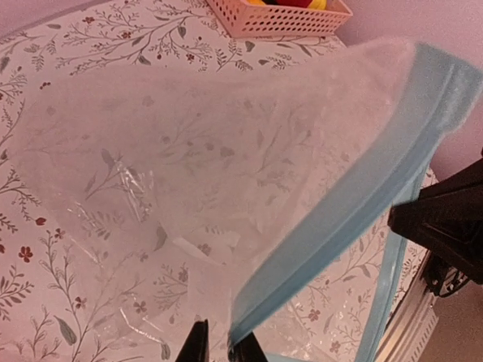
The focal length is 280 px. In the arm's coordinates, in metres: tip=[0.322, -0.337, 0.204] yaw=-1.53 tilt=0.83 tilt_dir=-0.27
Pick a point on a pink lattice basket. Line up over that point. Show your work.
Pink lattice basket: at (243, 19)
Where the gripper would land: (162, 300)
Error right in the image ≈ 0.087 m
Error up in the image ≈ 0.398 m
Image right, in the arm's axes = (cos(yaw), sin(yaw)) = (cos(-1.53), sin(-1.53)) = (0.041, -0.999)
Image up, in the arm's axes = (-sin(yaw), cos(yaw)) = (0.999, 0.041)
Move = error right × image right + error up × image up = 0.087 × (0.041, -0.999) + 0.398 × (0.999, 0.041) = (0.401, -0.071) m
Target = tip + move = (0.322, -0.337) + (0.401, -0.071) = (0.723, -0.408) m
Length of the move = √(0.401² + (-0.071)²) = 0.407 m
Lined up before moving (within 0.02 m)? 0.407 ≥ 0.02, so no
